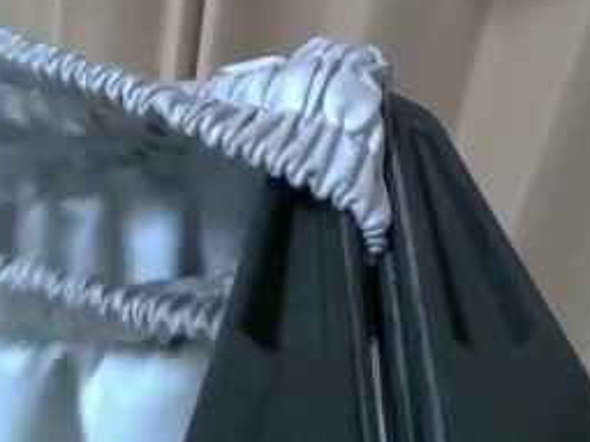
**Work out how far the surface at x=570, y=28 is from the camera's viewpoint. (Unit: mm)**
Maybe 551 millimeters.

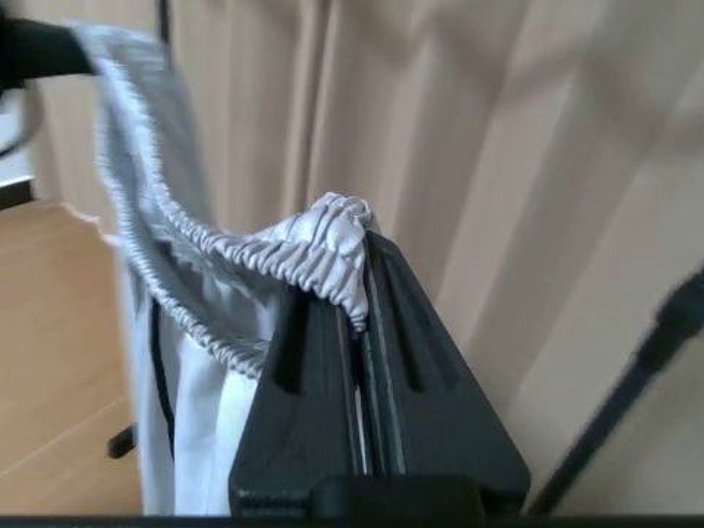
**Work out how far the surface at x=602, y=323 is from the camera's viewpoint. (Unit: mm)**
Maybe 710 millimeters.

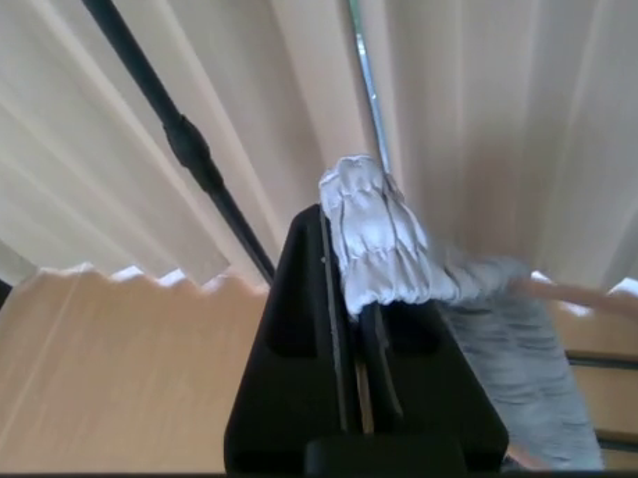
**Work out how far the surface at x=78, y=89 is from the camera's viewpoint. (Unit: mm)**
Maybe 774 millimeters.

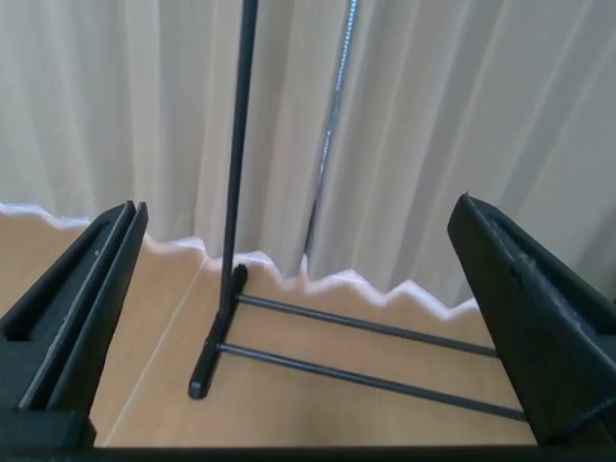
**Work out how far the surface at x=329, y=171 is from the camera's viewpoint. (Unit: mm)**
Maybe 1016 millimeters.

